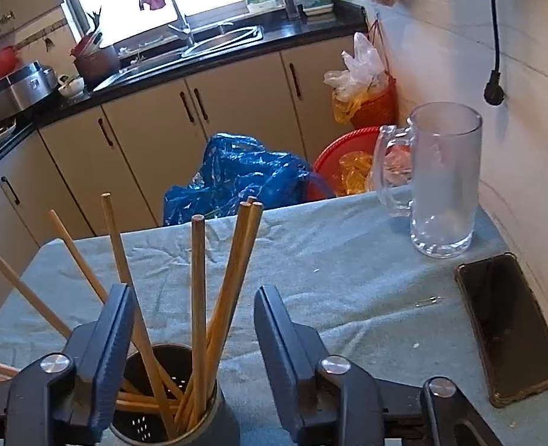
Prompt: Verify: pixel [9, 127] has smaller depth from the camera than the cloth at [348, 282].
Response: No

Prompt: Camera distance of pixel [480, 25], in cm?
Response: In camera coordinates, pixel [480, 25] has a depth of 47.2 cm.

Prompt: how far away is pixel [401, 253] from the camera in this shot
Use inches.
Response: Measured from the camera, pixel [401, 253] is 16.3 in away.

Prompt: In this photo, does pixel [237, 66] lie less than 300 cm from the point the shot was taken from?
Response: Yes

